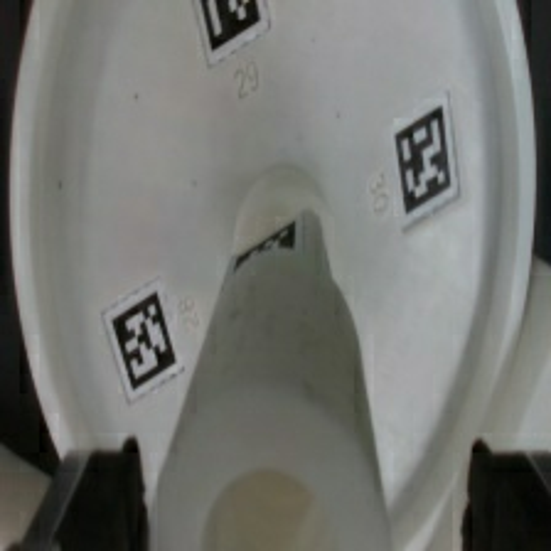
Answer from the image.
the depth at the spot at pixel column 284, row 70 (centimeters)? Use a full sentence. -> The camera sees the spot at pixel column 284, row 70 at a depth of 15.1cm.
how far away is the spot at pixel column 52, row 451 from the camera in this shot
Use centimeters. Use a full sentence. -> The depth of the spot at pixel column 52, row 451 is 17.3cm.
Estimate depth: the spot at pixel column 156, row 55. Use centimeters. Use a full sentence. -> The range from the camera to the spot at pixel column 156, row 55 is 14.6cm.
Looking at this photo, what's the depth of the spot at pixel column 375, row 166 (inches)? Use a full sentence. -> The estimated depth of the spot at pixel column 375, row 166 from the camera is 6.3in.
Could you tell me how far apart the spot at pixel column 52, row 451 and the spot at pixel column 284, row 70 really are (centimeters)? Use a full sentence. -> The vector from the spot at pixel column 52, row 451 to the spot at pixel column 284, row 70 has a length of 13.7cm.
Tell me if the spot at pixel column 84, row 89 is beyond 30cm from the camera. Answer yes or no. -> No
